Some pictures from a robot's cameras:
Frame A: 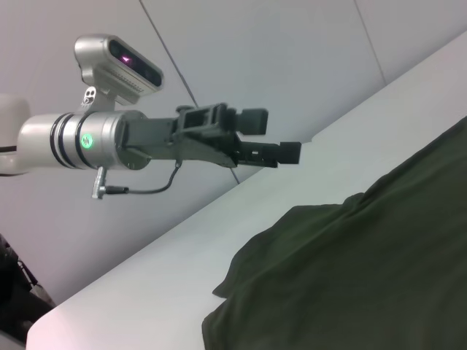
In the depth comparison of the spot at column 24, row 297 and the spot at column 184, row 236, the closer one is the spot at column 184, row 236.
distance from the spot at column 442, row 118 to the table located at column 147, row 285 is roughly 20 inches
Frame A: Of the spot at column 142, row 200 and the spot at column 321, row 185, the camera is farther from the spot at column 142, row 200.
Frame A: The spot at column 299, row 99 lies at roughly 35 inches from the camera.
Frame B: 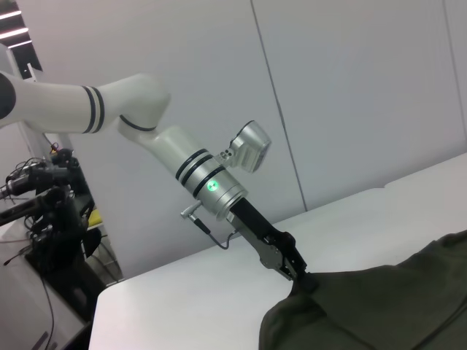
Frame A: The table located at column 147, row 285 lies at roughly 27 inches from the camera.
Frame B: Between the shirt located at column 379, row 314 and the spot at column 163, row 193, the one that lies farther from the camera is the spot at column 163, row 193.
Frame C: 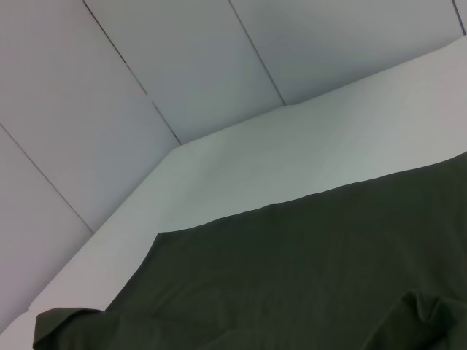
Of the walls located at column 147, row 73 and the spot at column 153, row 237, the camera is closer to the spot at column 153, row 237.
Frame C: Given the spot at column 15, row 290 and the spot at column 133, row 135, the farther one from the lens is the spot at column 133, row 135.
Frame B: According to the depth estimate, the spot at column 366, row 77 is 36 inches from the camera.
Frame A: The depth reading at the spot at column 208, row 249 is 27 inches.
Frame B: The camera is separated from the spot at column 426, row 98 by 37 inches.
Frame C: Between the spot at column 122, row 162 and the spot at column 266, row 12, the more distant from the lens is the spot at column 122, row 162.
